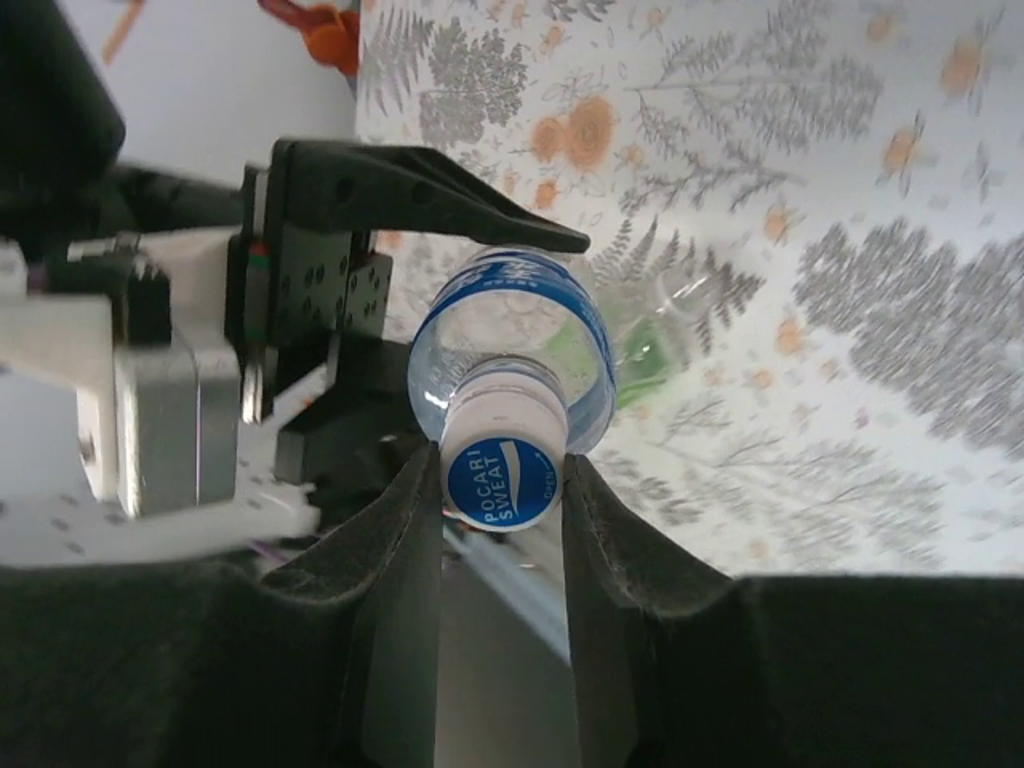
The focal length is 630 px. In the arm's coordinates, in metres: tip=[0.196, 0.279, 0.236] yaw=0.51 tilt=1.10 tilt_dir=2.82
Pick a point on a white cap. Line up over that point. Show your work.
White cap: at (506, 424)
Spot straight below the gripper: (907, 381)
Gap right in the image ~ 0.009 m (measured in the arm's xy plane; from this camera angle, the point appears left of the landing spot)
Gap up in the image ~ 0.012 m (measured in the arm's xy plane; from this camera angle, the point appears below the landing spot)
Image right, in the arm's axes = (cos(yaw), sin(yaw)) = (cos(0.51), sin(0.51)) = (0.873, 0.488)
Image up, in the arm's axes = (-sin(yaw), cos(yaw)) = (-0.488, 0.873)
Move = gap right * image right + gap up * image up = 0.009 * (0.873, 0.488) + 0.012 * (-0.488, 0.873) = (0.002, 0.015) m
Target = tip + move = (0.196, 0.279) + (0.002, 0.015) = (0.198, 0.294) m
Distance to move = sqrt(0.002**2 + 0.015**2) = 0.015 m
Lined up before the move (within 0.02 m)? 0.015 < 0.02, so yes
